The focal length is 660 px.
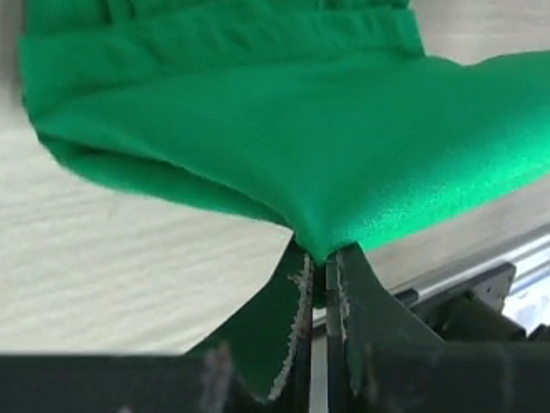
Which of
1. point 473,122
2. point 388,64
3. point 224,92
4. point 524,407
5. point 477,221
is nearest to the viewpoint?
point 524,407

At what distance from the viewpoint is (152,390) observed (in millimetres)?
34

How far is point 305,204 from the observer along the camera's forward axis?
0.490ft

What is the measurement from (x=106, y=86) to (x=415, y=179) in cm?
13.8

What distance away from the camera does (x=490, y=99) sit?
0.201 meters

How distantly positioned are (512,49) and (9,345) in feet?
1.256

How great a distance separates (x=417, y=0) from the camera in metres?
0.376

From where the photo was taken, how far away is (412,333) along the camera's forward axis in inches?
3.35

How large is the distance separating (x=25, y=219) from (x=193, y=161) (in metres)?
0.116

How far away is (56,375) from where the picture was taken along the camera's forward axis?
35mm

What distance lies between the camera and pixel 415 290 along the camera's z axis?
53.7 centimetres

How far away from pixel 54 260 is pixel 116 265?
32 millimetres

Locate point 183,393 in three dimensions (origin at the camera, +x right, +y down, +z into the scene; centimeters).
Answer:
(-0.5, 0.9, 3.4)

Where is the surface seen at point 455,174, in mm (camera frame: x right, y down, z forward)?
(48, -8, 172)

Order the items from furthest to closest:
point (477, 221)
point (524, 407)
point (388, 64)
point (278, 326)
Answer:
point (477, 221)
point (388, 64)
point (278, 326)
point (524, 407)

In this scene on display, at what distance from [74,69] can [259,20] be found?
0.088 metres

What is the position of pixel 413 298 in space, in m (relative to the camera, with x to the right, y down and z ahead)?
(0.114, 0.075, 0.534)

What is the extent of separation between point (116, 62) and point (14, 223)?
0.258ft

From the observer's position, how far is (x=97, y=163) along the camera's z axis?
24.1 centimetres

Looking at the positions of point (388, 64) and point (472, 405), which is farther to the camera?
point (388, 64)

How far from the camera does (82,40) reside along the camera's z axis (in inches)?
9.67

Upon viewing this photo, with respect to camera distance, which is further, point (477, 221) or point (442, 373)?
point (477, 221)

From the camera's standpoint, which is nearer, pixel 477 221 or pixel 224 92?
pixel 224 92
